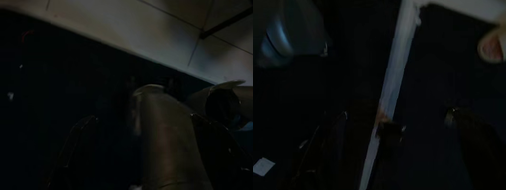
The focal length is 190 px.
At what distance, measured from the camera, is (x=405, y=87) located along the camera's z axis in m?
0.594

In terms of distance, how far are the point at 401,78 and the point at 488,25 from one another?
0.298 metres

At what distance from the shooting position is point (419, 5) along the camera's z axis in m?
0.516

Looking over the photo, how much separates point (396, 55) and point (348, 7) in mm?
187

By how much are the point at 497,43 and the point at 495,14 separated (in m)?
0.086

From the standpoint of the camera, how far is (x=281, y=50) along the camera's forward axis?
22.0cm

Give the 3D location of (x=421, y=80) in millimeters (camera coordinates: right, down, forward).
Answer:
(129, -47, 588)

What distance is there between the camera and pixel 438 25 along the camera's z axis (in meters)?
0.535

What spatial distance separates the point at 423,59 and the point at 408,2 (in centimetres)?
16.4

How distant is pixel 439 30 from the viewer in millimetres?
539

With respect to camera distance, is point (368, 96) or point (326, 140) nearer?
point (326, 140)

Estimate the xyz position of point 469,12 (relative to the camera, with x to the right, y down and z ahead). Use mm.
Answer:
(261, -236, 531)

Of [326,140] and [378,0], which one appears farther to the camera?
[378,0]

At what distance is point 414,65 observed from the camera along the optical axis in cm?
57.0

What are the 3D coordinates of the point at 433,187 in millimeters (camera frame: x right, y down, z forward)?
(229, 396, 814)

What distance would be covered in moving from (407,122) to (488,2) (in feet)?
1.426

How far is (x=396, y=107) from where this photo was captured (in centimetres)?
61.9

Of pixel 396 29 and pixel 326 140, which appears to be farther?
pixel 396 29

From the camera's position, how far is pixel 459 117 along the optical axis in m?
0.102

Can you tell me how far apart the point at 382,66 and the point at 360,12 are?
162 millimetres

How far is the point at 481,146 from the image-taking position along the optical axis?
0.078m
